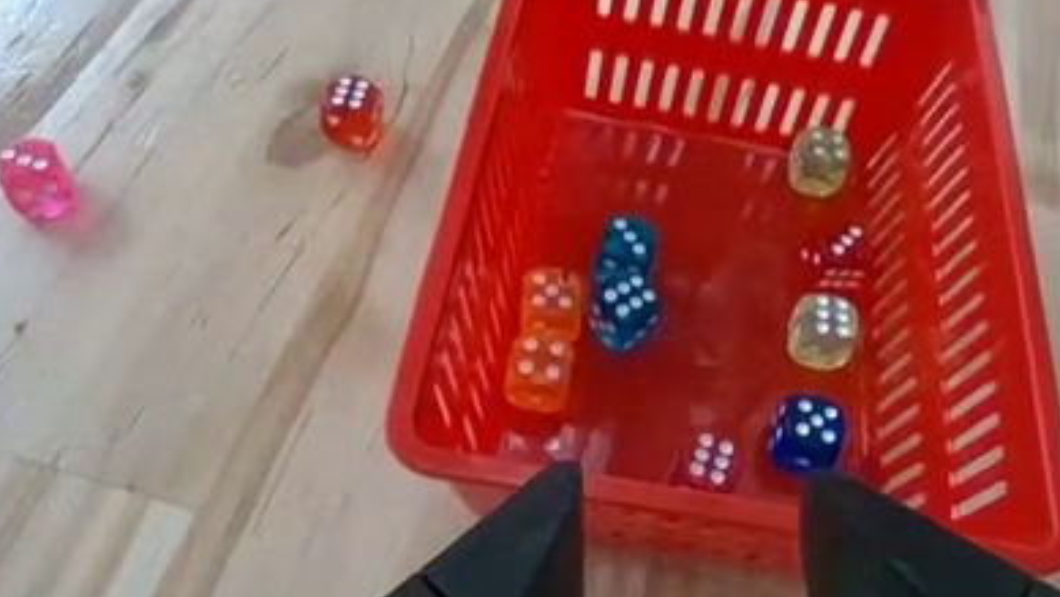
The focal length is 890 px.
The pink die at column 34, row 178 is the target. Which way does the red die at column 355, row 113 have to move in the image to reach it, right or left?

Left

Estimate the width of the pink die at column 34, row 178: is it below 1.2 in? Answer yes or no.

Yes

